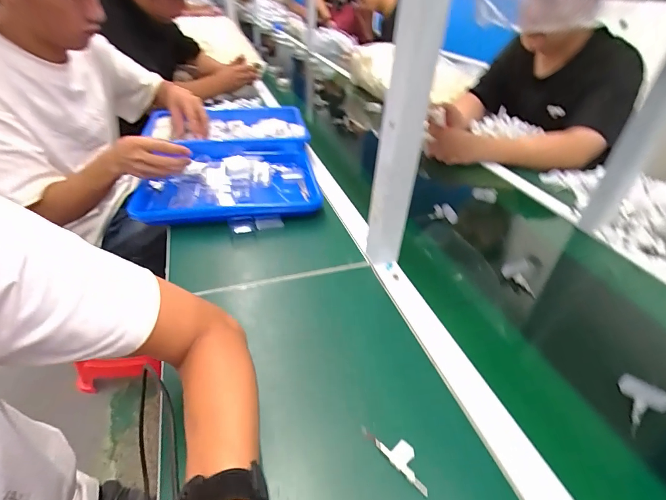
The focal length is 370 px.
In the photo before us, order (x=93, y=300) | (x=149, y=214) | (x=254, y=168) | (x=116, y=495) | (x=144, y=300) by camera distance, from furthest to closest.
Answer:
(x=254, y=168) > (x=149, y=214) > (x=116, y=495) > (x=144, y=300) > (x=93, y=300)

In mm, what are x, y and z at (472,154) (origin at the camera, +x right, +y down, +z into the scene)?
(364, -250, 963)

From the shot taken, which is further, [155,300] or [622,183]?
[622,183]

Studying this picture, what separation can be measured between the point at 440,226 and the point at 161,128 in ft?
2.813

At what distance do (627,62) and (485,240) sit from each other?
23.25 inches

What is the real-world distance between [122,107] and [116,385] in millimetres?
831

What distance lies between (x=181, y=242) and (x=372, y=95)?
48.27 inches

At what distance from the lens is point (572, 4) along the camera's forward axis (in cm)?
71.3

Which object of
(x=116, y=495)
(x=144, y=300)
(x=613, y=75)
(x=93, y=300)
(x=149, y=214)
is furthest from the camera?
(x=613, y=75)

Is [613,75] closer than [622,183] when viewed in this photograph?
No

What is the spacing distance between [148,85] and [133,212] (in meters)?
0.605

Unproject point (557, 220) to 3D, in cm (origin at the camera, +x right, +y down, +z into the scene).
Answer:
(107.2, -14.0, 175.6)

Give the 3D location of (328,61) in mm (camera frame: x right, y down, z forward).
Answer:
(-29, -1206, 2357)

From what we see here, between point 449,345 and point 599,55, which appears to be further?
point 599,55

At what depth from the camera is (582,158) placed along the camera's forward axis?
0.911 m

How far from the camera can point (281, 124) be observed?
0.927m

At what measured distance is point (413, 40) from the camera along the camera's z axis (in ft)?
1.155

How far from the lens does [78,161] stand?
825 millimetres

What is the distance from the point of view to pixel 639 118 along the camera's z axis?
560 mm

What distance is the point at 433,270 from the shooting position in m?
1.427

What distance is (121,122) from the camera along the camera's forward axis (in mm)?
1060

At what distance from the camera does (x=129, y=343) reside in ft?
0.861

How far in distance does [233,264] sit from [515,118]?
886 millimetres
